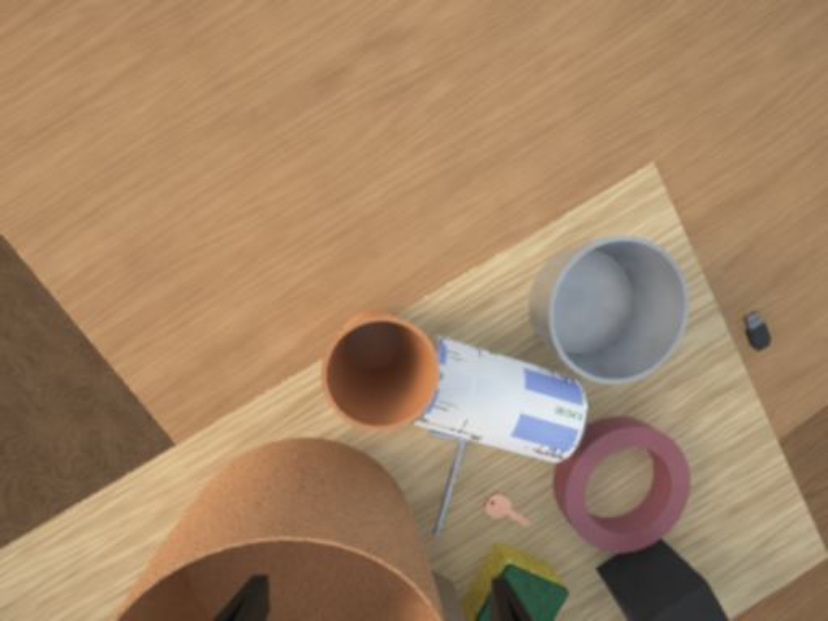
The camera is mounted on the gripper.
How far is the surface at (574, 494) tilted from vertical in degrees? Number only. 88
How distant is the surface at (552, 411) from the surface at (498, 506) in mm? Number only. 122
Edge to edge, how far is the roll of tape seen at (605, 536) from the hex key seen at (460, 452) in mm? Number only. 83
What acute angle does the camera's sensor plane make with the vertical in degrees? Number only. 79
